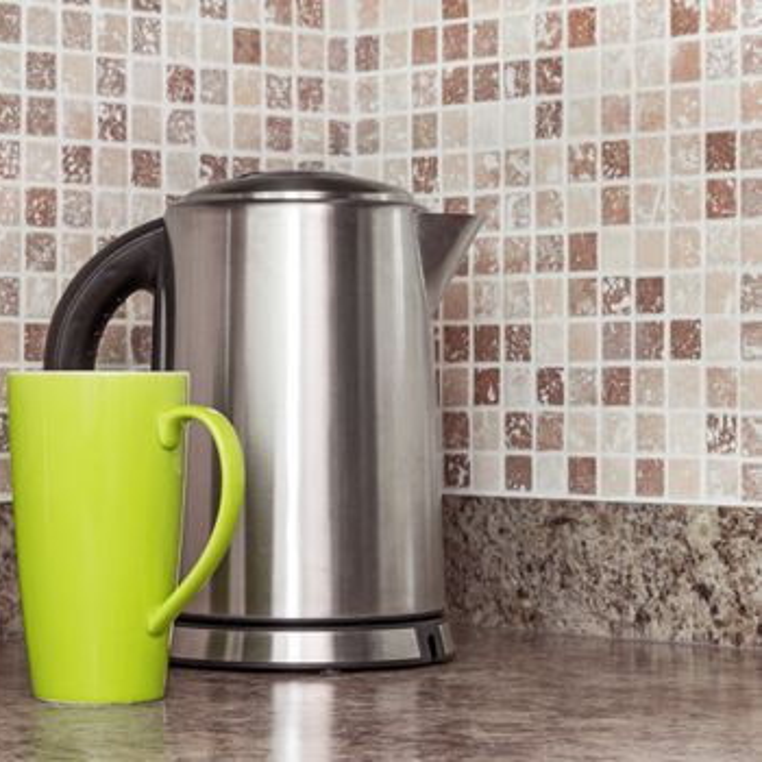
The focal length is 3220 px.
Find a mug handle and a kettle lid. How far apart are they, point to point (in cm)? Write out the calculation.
Mug handle: at (223, 506), depth ≈ 148.0 cm
Kettle lid: at (299, 188), depth ≈ 162.4 cm
Gap in the image plane ≈ 16.0 cm
Depth gap = 162.4 - 148.0 = 14.4 cm
Total distance = √(gap in the image plane² + depth gap²) = √(16.0² + 14.4²) = 21.5 cm
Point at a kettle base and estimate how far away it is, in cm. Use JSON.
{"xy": [310, 645], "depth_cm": 160.8}
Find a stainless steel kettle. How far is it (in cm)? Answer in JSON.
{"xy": [299, 408], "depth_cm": 161.2}
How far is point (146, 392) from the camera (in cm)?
149.7
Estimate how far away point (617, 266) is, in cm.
177.0
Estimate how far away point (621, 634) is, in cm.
176.0
